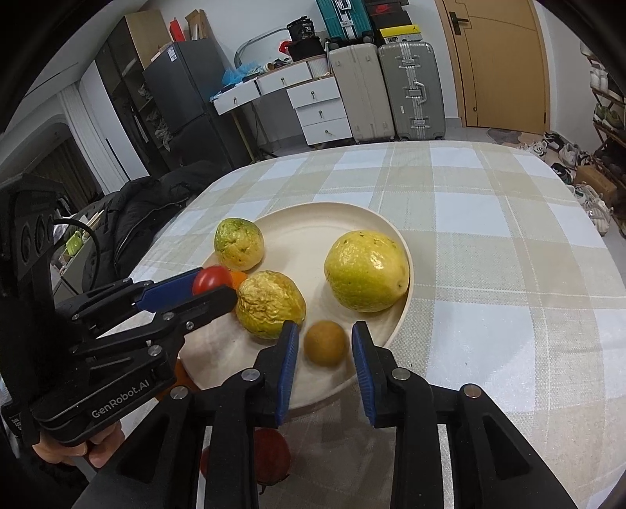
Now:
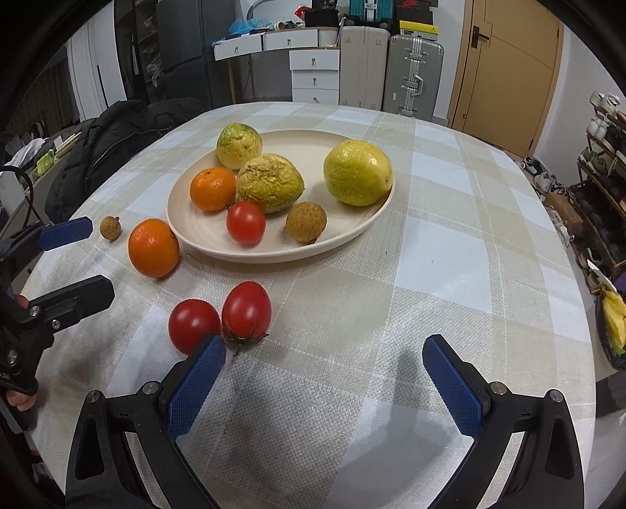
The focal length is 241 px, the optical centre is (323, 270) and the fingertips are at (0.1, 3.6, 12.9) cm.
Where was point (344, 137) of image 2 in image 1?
[350, 206]
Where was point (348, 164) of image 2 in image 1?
[347, 278]
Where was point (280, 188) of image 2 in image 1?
[269, 325]
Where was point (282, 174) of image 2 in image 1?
[270, 308]
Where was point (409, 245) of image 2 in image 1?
[440, 347]
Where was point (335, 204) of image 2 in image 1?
[351, 311]
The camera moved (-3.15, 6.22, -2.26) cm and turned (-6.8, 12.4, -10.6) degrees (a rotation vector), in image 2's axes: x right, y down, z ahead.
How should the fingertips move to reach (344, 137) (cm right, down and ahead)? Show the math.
Match in image 1: (350, 206)
Lens distortion: too large to triangulate
Depth by eye ≈ 23.9 cm
Right of the camera ≈ 2.3 cm
Down from the camera ≈ -14.9 cm
From the fingertips = (right, down, depth) - fingertips = (2.3, -14.9, 23.9) - (0.1, 3.6, 12.9) = (2.2, -18.5, 11.0) cm
Is that point where the fingertips would close? no
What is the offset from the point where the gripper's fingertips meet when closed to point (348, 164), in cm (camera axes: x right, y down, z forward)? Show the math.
Match in image 1: (347, 278)
Lens distortion: too large to triangulate
Depth by eye ≈ 16.2 cm
Right of the camera ≈ 1.7 cm
Down from the camera ≈ -7.7 cm
From the fingertips = (right, down, depth) - fingertips = (1.7, -7.7, 16.2) - (0.1, 3.6, 12.9) = (1.6, -11.3, 3.3) cm
Is that point where the fingertips would close? no
